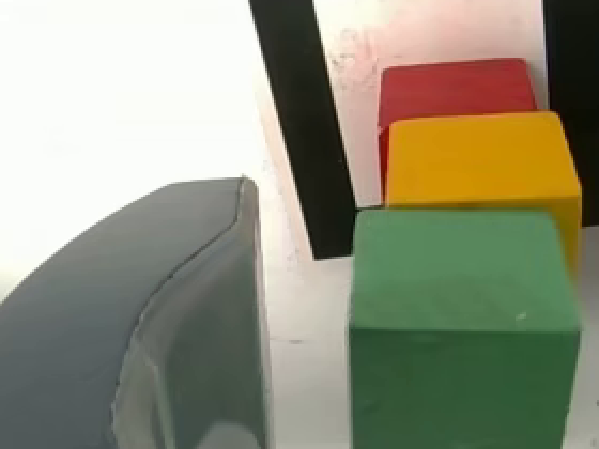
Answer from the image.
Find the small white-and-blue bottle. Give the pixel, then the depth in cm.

not in view

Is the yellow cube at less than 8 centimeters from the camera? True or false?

false

